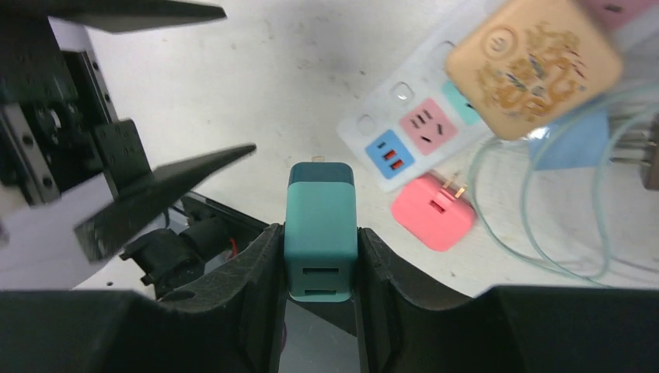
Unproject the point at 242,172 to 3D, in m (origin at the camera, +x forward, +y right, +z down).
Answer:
(0.470, -0.117, -0.019)

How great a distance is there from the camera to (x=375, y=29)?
0.274m

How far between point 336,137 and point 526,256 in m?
0.203

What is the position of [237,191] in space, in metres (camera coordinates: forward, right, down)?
(0.498, -0.132, 0.008)

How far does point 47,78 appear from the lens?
161 mm

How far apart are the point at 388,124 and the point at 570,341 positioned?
0.249 m

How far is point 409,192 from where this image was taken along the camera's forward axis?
0.303m

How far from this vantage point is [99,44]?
0.556 meters

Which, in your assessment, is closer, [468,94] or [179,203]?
[468,94]

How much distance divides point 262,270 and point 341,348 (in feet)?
1.548

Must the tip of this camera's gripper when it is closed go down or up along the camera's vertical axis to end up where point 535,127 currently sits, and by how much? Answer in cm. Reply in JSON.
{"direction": "up", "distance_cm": 4.6}

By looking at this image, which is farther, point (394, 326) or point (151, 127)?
point (151, 127)

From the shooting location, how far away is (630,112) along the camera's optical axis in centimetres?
20.3

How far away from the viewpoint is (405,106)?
25.5 centimetres

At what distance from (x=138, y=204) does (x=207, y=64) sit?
0.945 ft

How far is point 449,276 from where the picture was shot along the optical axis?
0.337 m

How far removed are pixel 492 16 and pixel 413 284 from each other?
0.443ft

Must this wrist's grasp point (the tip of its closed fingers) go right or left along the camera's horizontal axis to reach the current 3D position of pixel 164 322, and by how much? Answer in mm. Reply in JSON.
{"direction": "left", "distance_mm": 18}

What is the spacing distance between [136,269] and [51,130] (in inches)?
13.01

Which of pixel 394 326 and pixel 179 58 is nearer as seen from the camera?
pixel 394 326

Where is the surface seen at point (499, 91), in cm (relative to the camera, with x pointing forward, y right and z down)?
(16.2, 8.3, -4.6)

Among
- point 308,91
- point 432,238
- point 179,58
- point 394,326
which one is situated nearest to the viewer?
point 394,326

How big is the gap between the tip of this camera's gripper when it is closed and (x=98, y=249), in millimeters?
107

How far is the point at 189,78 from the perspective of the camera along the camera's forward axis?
450mm

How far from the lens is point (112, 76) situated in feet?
1.888

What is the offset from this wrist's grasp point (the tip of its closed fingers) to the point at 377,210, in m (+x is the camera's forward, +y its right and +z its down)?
(0.207, 0.056, 0.008)

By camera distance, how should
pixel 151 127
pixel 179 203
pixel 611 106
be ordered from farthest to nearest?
1. pixel 179 203
2. pixel 151 127
3. pixel 611 106
